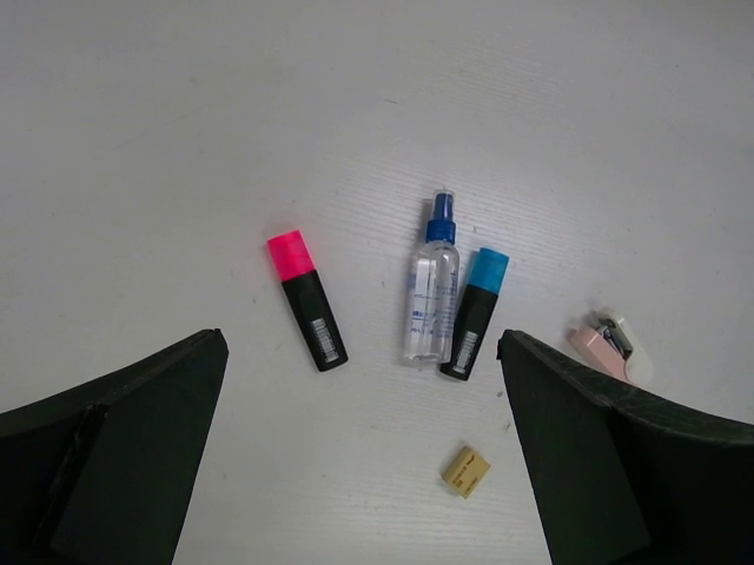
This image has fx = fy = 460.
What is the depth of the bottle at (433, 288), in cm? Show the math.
Physical size ~ 13.0 cm
Endpoints: (426, 361), (443, 191)
Size in the image = sqrt((443 - 426)**2 + (361 - 191)**2) = 171 px
Depth = focal length * physical size / size in the image = 460 * 13.0 / 171 = 35.0 cm
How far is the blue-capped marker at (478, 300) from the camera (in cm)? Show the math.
Physical size ~ 10.4 cm
Endpoints: (453, 376), (495, 251)
Size in the image = sqrt((495 - 453)**2 + (376 - 251)**2) = 132 px
Depth = focal length * physical size / size in the image = 460 * 10.4 / 132 = 36.2 cm
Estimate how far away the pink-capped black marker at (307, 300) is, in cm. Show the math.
Physical size ~ 10.4 cm
Endpoints: (282, 234), (333, 367)
Size in the image = sqrt((333 - 282)**2 + (367 - 234)**2) = 142 px
Depth = focal length * physical size / size in the image = 460 * 10.4 / 142 = 33.7 cm
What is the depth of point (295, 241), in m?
0.337
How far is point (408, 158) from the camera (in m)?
0.370
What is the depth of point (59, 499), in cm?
7.4
